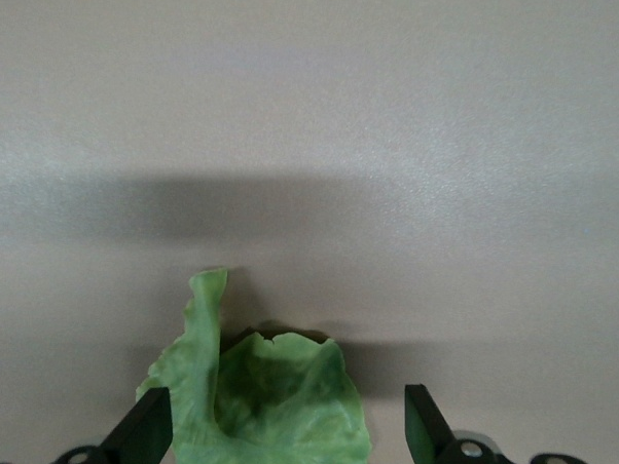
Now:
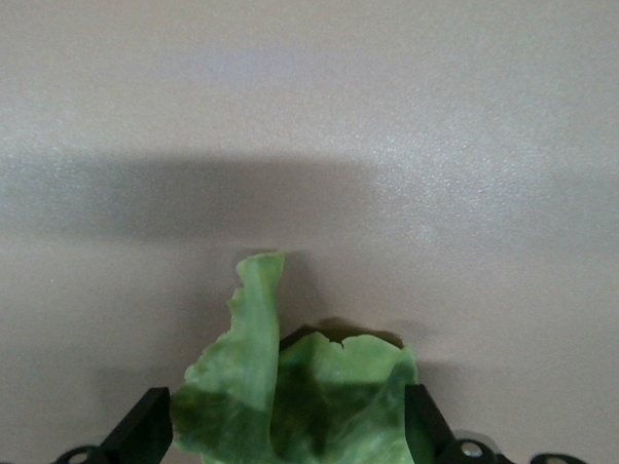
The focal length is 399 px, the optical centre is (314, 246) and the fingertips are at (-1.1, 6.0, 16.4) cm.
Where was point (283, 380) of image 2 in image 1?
[230, 372]
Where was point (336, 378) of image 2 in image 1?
[271, 369]
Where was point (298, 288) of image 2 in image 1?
[243, 296]
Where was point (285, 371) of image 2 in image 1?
[232, 365]
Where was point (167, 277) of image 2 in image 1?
[138, 283]
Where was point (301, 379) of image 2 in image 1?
[245, 371]
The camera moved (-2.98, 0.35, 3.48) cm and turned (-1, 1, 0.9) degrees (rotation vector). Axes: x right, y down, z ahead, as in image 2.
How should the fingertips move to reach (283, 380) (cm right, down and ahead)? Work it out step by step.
In image 1: (230, 372)
Lens distortion: small
Without the rotation = (230, 372) rotated by (1, -1, -0.9) degrees = (225, 366)
Parallax in x = 225 - 283 = -58 px
Pixels from centre = 225 - 314 = -89 px
Depth = (focal length * move right - pixels from centre * move ahead) / parallax = (399 * (-2.98) - (-89) * 3.48) / (-58) = (-1189.02 - (-309.72)) / (-58) = -879.3 / (-58) = 15.2 cm
Right of the camera = (x - centre x) * depth / focal length = (283 - 314) * 15.2 / 399 = -1.2 cm
Down from the camera = (y - centre y) * depth / focal length = (380 - 246) * 15.2 / 399 = 5.1 cm
From the fingertips = (right, down, depth) - fingertips = (-1.2, 5.1, 15.2) - (-1.1, 6.0, 16.4) = (-0.1, -0.9, -1.2) cm
Between the fingers? yes
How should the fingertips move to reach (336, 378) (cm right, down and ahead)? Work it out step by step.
In image 1: (271, 369)
Lens distortion: small
Without the rotation = (271, 369) rotated by (1, -1, -0.9) degrees = (266, 362)
Parallax in x = 266 - 336 = -70 px
Pixels from centre = 266 - 314 = -48 px
Depth = (focal length * move right - pixels from centre * move ahead) / parallax = (399 * (-2.98) - (-48) * 3.48) / (-70) = (-1189.02 - (-167.04)) / (-70) = -1021.98 / (-70) = 14.6 cm
Right of the camera = (x - centre x) * depth / focal length = (336 - 314) * 14.6 / 399 = 0.8 cm
Down from the camera = (y - centre y) * depth / focal length = (378 - 246) * 14.6 / 399 = 4.8 cm
From the fingertips = (right, down, depth) - fingertips = (0.8, 4.8, 14.6) - (-1.1, 6.0, 16.4) = (1.9, -1.2, -1.8) cm
Between the fingers? maybe
